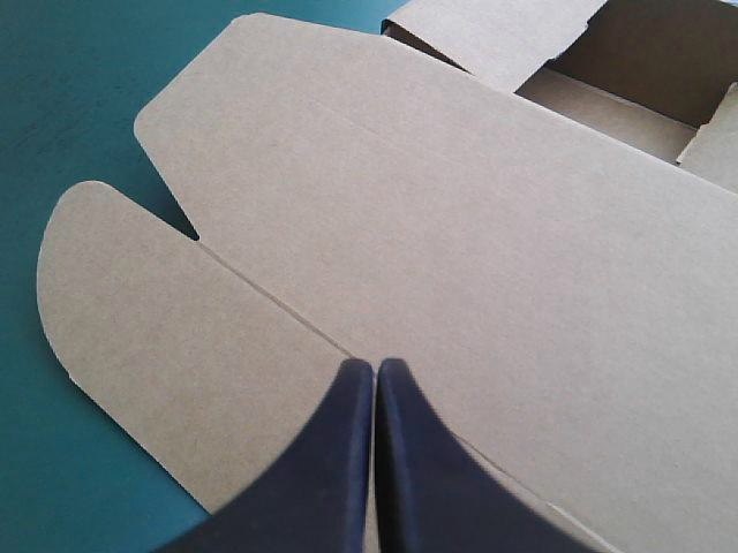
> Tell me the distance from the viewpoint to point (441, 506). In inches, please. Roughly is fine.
Point (441, 506) sits about 3 in away.
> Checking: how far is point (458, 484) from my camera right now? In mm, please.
About 75 mm from the camera.
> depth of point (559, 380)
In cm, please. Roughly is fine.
23 cm from the camera.
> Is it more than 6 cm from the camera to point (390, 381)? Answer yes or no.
yes
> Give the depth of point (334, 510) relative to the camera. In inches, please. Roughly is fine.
It's about 3 in away.
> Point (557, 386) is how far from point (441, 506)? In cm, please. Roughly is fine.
About 18 cm.
